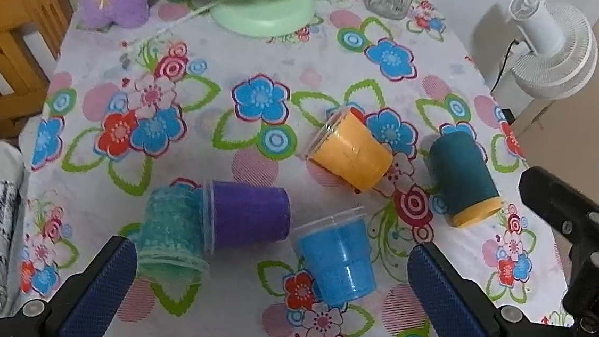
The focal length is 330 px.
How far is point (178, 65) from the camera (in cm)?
44.6
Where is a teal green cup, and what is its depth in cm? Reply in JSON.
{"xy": [167, 235], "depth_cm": 26.7}
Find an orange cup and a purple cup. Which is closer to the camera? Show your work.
Orange cup: at (349, 150), depth ≈ 32.5 cm
Purple cup: at (247, 212), depth ≈ 28.7 cm
Comparison: 28.7 < 32.5
Closer to the camera: purple cup
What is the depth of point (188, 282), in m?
0.306
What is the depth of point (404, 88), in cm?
44.7
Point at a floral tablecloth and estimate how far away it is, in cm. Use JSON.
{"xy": [245, 51], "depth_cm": 46.6}
